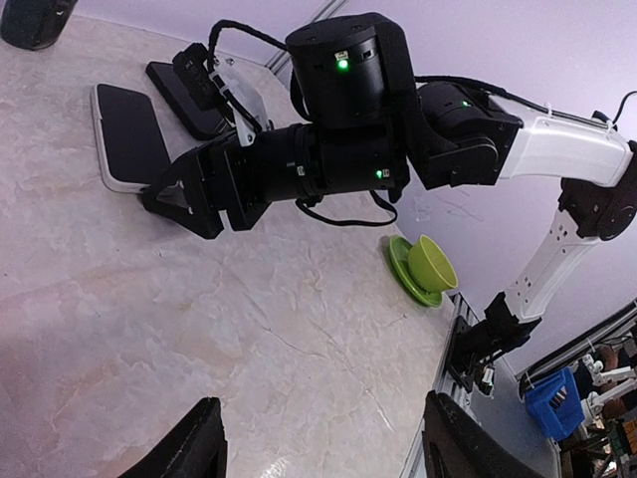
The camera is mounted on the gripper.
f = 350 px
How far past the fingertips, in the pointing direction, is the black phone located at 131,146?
Depth-wise, along the approach, the black phone located at 131,146 lies in front of the fingers by 23.9 centimetres.
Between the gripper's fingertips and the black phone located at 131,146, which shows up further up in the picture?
In the picture, the black phone located at 131,146 appears further up.
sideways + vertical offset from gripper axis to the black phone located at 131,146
The in-plane displacement from the gripper axis to the black phone located at 131,146 amounts to 17.7 centimetres left and 3.7 centimetres up.
